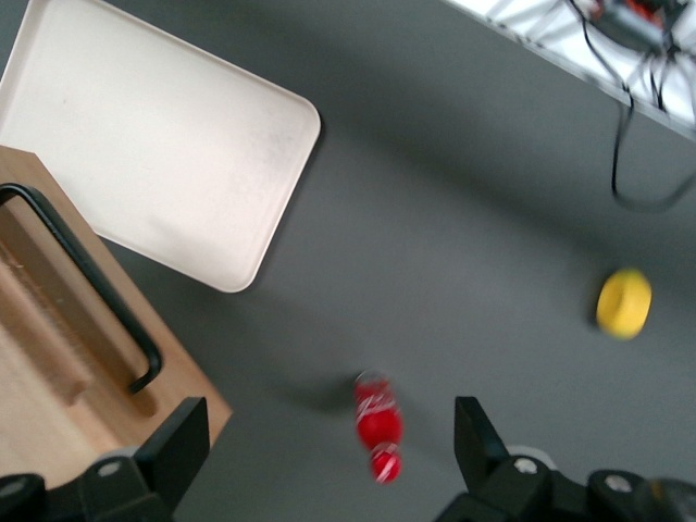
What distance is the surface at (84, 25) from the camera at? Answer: approx. 51.7 centimeters
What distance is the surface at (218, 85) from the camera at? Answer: approx. 53.0 centimeters
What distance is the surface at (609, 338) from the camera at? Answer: approx. 58.3 centimeters
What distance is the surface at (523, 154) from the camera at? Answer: approx. 55.0 centimeters
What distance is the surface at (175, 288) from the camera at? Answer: approx. 56.2 centimeters
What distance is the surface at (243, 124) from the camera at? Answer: approx. 53.7 centimeters
